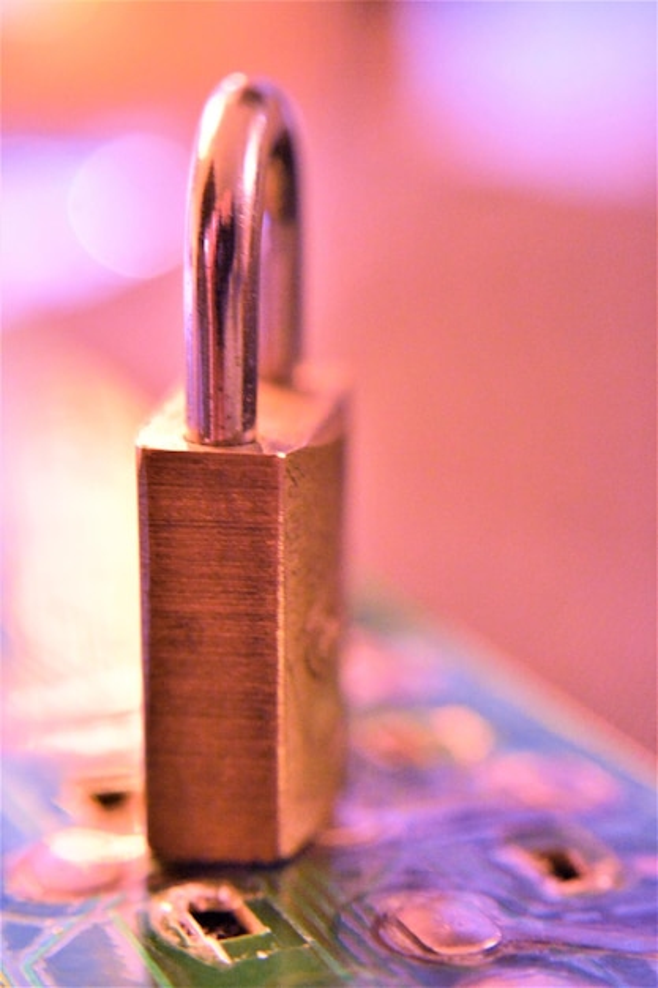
Question: How long do you think the padlock near column 245, row 518 is?
a) 1.7 cm b) 2.4 cm c) 3.4 cm
Answer: c) 3.4 cm

Question: How long is the metal loop of padlock near column 242, row 261 in reality?
Answer: 1.6 cm

